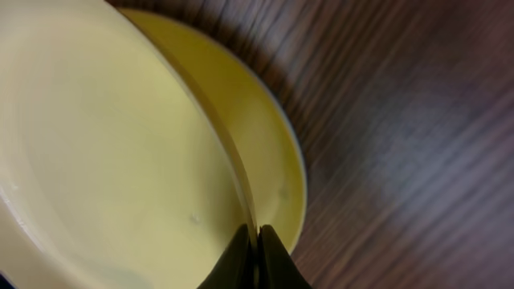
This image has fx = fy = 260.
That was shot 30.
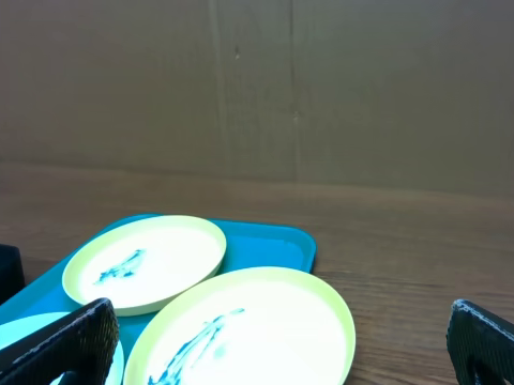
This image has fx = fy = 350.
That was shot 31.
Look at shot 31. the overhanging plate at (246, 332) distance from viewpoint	12.5 inches.
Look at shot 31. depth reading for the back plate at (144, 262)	17.2 inches.
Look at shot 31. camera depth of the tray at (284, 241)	18.1 inches.
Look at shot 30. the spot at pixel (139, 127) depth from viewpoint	4.0 inches.
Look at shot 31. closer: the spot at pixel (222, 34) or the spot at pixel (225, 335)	The spot at pixel (225, 335).
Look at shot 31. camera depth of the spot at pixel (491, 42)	17.9 inches.
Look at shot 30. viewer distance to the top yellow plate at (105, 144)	4.4 inches.
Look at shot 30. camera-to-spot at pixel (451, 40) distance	4.3 inches.
